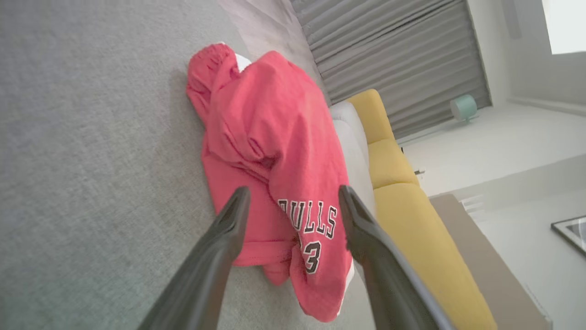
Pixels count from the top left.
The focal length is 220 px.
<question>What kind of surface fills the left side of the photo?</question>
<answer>It is a plain grey surface that looks like fabric or carpet.</answer>
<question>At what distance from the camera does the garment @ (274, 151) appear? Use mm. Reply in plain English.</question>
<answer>From the lens, the garment @ (274, 151) is about 141 mm away.</answer>
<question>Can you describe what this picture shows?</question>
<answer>A crumpled red garment with "BULLS" and a 3 on it lies on a grey surface in a tilted view of a room, with gripper fingers in front and yellow cushioned furniture behind.</answer>
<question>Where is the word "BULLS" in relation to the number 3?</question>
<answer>Just above the number</answer>
